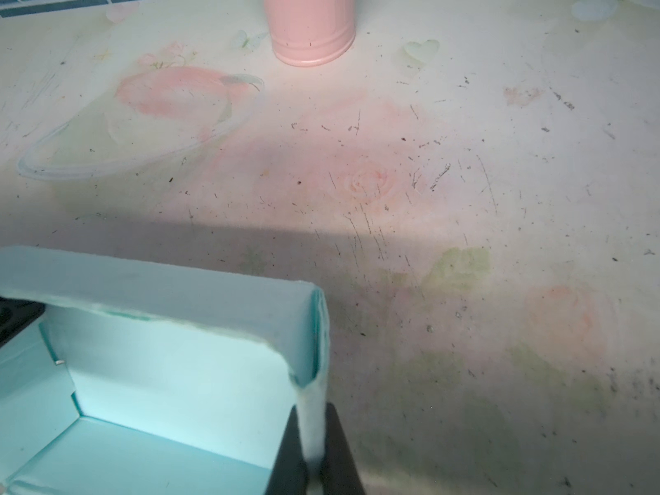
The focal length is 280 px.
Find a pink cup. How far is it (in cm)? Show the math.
Location: (312, 26)
Edges: (270, 33), (355, 33)
Apparent size = 355 - 270 = 85 px
True size ≈ 8.7 cm
Distance from the camera = focal length · true size / apparent size = 280 · 8.7 / 85 = 28.7 cm
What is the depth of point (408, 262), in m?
0.197
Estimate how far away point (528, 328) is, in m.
0.170
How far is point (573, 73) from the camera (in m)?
0.242
